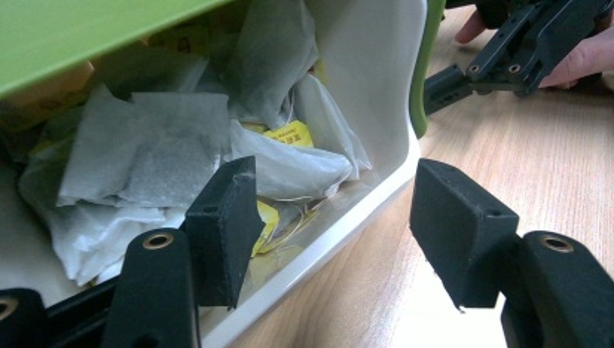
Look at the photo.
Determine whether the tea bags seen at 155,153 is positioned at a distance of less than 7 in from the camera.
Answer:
yep
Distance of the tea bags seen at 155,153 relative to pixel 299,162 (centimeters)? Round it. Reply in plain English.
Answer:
A string stretched from pixel 299,162 to the tea bags seen at 155,153 would measure 5 cm.
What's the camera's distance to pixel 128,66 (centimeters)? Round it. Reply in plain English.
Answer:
Looking through the camera, pixel 128,66 is about 14 cm away.
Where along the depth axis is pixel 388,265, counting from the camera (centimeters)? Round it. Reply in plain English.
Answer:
The z-distance from the camera to pixel 388,265 is 17 cm.
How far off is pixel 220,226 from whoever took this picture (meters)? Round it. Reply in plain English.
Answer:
Pixel 220,226 is at a depth of 0.07 m.
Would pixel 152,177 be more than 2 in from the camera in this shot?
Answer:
yep
